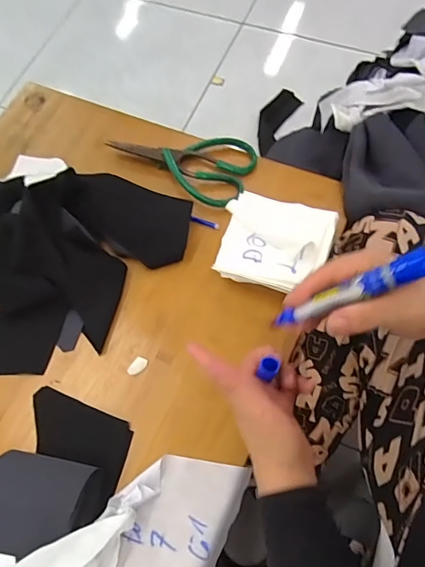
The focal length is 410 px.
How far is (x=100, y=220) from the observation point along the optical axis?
489 mm

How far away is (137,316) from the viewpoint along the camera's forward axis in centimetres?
46.4

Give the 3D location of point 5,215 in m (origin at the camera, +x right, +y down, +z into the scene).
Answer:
(-0.223, -0.070, 0.471)

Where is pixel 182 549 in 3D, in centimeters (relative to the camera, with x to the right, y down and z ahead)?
(-2.8, 24.5, 35.1)

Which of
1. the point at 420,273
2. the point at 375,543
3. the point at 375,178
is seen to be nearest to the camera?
the point at 420,273

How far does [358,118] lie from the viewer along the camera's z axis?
1.857 feet

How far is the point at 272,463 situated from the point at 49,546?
223 mm

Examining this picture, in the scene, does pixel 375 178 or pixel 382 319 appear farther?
pixel 375 178

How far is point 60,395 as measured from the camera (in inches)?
16.96

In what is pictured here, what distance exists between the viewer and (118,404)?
420 mm

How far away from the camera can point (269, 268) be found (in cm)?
42.7

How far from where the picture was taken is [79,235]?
478 mm

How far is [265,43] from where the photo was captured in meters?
0.956

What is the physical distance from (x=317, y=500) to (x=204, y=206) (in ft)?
1.209

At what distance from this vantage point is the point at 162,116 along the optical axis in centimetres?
97.2

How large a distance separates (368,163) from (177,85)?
574 mm

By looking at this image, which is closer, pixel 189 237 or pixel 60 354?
pixel 60 354

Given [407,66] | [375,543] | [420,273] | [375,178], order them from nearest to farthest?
[420,273]
[375,543]
[375,178]
[407,66]

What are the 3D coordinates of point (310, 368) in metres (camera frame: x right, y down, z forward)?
(0.107, 0.094, 0.432)

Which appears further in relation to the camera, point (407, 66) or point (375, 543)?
point (407, 66)

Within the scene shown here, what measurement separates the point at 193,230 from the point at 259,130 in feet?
1.406

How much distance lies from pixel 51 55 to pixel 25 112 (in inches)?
15.76

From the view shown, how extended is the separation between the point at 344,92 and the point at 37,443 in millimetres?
580
